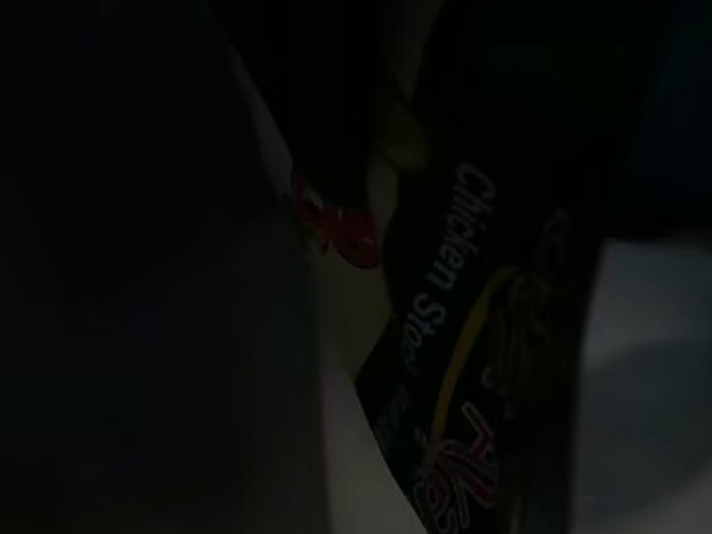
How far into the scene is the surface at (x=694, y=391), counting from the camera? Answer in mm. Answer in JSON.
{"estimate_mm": 561}

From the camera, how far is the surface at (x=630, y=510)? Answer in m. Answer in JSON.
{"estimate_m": 0.556}

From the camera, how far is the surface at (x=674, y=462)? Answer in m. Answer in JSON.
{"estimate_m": 0.560}

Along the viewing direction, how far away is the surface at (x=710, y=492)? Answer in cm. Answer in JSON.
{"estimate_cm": 56.2}

